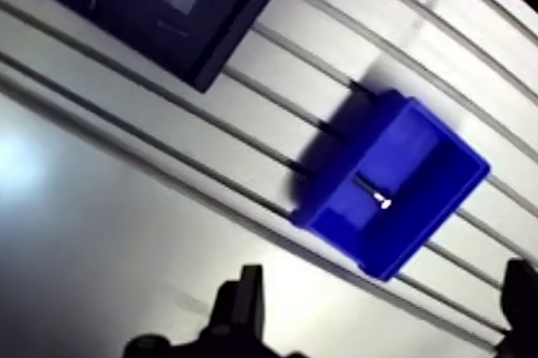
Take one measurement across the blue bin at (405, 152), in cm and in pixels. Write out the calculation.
True size ≈ 11.4 cm
Edges: (342, 151), (436, 228)
Size in the image = √((436 - 342)² + (228 - 151)²) = 122 px
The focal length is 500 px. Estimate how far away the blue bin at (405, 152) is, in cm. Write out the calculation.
Depth = focal length · true size / size in the image = 500 · 11.4 / 122 = 46.7 cm
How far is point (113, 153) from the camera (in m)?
0.485
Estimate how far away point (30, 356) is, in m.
0.588
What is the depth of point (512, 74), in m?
0.460
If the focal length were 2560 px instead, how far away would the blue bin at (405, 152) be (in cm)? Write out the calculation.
Depth = focal length · true size / size in the image = 2560 · 11.4 / 122 = 239.2 cm
